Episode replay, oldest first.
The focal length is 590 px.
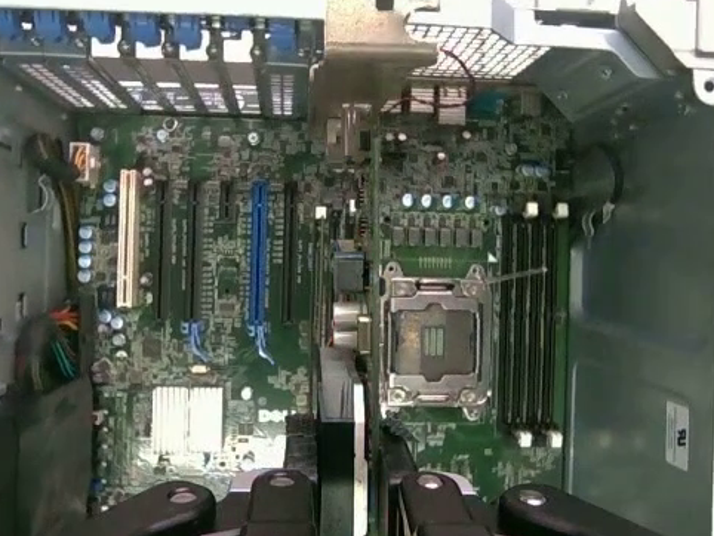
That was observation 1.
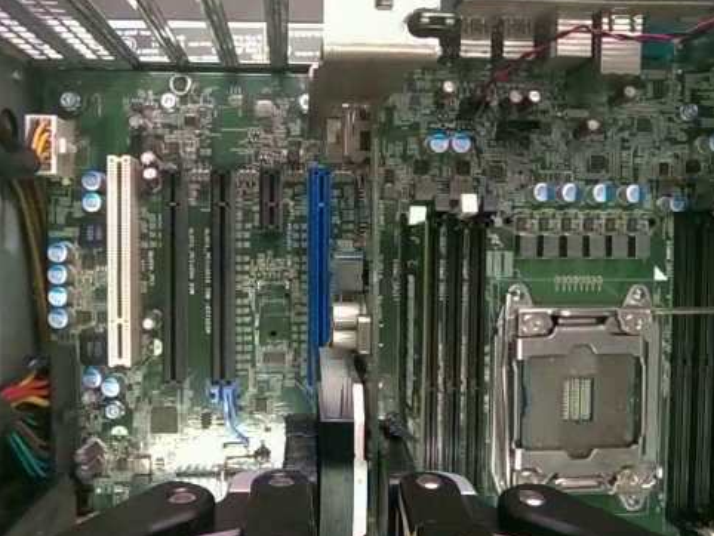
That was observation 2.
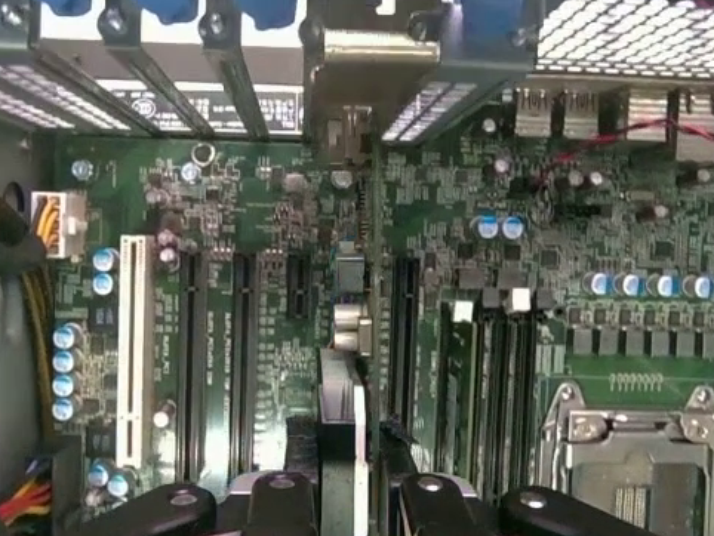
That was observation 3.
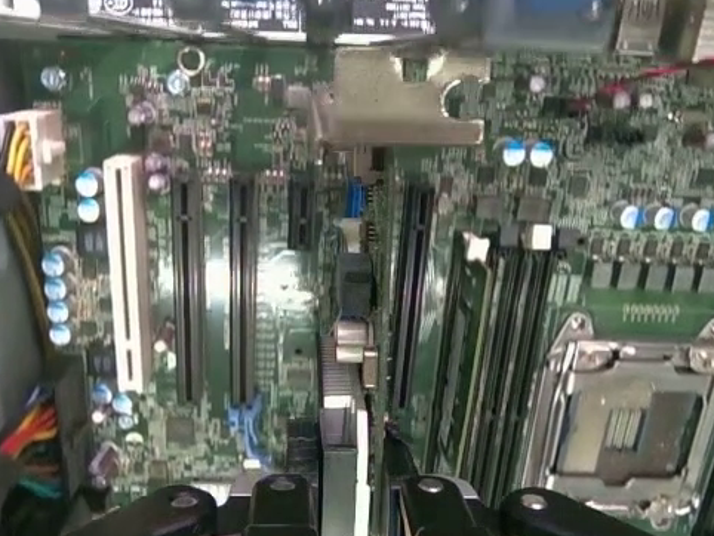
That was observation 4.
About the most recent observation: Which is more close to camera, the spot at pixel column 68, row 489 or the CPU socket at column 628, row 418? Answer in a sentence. The spot at pixel column 68, row 489 is closer.
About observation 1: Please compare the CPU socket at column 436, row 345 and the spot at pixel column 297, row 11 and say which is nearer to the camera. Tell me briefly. The spot at pixel column 297, row 11.
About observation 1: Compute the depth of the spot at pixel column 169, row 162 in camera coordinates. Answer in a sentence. Its depth is about 0.367 m.
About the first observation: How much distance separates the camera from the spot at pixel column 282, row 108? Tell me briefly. 0.352 m from the camera.
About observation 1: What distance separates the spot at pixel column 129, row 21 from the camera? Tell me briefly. Somewhere near 0.245 m.
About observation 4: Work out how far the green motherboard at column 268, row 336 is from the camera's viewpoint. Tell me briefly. About 0.224 m.
